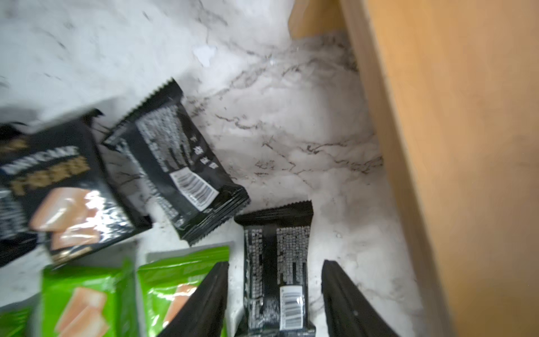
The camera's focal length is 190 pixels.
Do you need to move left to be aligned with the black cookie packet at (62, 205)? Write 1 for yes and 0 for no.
1
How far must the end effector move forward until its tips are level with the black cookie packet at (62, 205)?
1.6 centimeters
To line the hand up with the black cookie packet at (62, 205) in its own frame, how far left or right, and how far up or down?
left by 11.0 centimeters / up by 2.7 centimeters
